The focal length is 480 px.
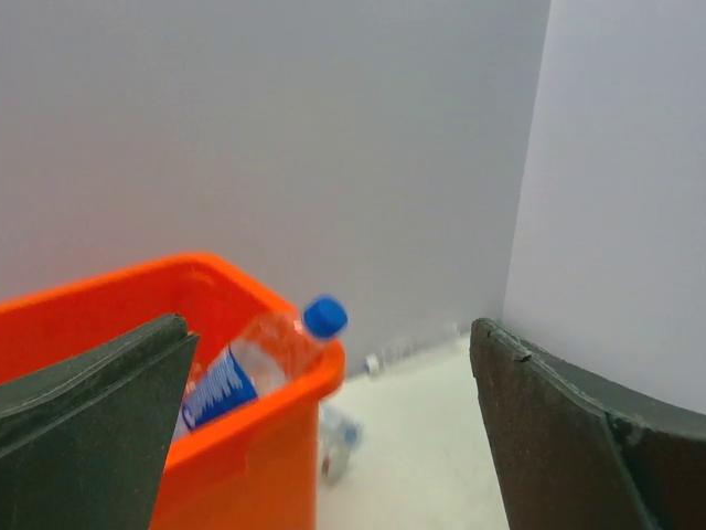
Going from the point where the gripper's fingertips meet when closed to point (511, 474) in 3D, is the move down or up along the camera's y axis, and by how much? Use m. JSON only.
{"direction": "down", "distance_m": 0.030}

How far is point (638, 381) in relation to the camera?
876 mm

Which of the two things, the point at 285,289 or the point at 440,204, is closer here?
the point at 285,289

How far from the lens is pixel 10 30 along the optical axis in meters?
0.491

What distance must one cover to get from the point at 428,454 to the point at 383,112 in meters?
0.554

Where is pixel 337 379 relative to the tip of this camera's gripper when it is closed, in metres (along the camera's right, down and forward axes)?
(-0.004, 0.068, 0.211)

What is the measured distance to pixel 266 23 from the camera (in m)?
0.623

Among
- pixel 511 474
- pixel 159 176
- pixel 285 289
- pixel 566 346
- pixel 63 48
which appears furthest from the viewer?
pixel 566 346

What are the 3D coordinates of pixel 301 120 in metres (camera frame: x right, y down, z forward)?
(-0.076, -0.211, 0.701)

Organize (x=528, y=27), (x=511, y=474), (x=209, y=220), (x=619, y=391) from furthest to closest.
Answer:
(x=528, y=27)
(x=209, y=220)
(x=511, y=474)
(x=619, y=391)

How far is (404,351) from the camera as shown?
986mm

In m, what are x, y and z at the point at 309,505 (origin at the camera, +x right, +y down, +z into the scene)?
(-0.039, 0.216, 0.424)

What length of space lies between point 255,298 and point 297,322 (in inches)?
4.84

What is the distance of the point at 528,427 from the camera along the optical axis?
10.0 centimetres

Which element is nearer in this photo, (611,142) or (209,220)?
(209,220)

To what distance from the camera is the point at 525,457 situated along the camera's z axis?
0.102m

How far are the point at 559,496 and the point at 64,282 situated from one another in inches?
26.31

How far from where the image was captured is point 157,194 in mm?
632

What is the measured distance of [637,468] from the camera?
0.063 metres

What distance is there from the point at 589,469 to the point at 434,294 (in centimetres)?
92.0

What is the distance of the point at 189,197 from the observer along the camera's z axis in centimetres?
65.5

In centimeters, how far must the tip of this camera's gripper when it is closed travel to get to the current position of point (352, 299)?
72.9

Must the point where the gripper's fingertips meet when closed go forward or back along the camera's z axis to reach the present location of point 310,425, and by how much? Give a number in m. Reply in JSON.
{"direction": "forward", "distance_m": 0.228}

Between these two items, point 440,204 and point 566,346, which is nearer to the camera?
point 440,204

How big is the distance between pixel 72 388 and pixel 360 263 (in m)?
0.772

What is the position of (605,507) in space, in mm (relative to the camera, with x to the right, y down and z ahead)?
(37, 36, 70)

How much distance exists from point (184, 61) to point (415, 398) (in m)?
0.668
